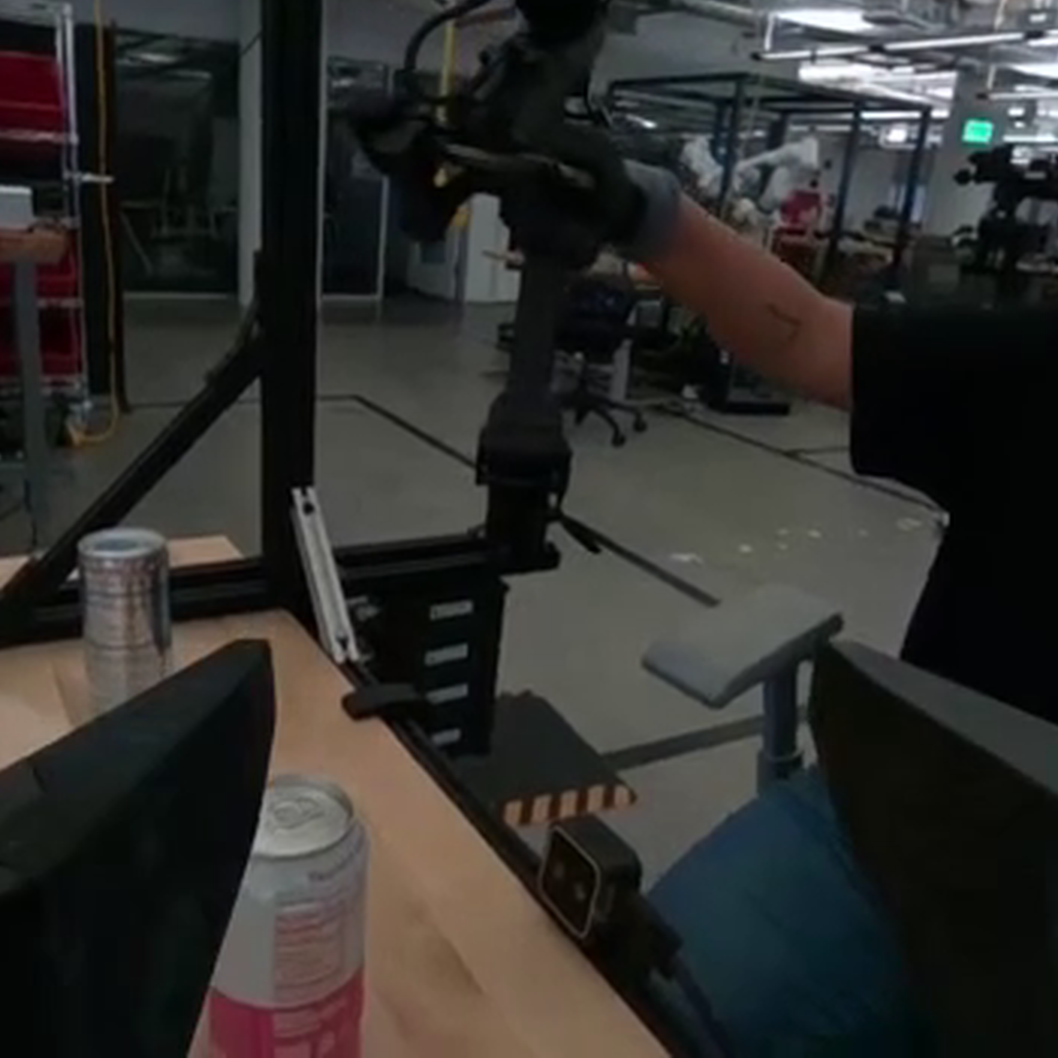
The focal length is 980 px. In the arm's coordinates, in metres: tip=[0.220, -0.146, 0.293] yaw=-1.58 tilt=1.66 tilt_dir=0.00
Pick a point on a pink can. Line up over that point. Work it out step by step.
Pink can: at (290, 923)
Spot straight below the gripper: below the picture
Error right in the picture ≈ -0.060 m
Error up in the picture ≈ 0.206 m
Picture right, in the arm's axes = (cos(yaw), sin(yaw)) = (cos(-1.58), sin(-1.58)) = (-0.009, -1.000)
Picture up, in the arm's axes = (-sin(yaw), cos(yaw)) = (1.000, -0.009)
Move = error right * picture right + error up * picture up = -0.060 * (-0.009, -1.000) + 0.206 * (1.000, -0.009) = (0.207, 0.058) m
New position = tip + move = (0.220, -0.146) + (0.207, 0.058) = (0.427, -0.088) m
Length of the move = sqrt(0.207^2 + 0.058^2) = 0.215 m
Already lined up (within 0.02 m)? 0.215 >= 0.02, so no
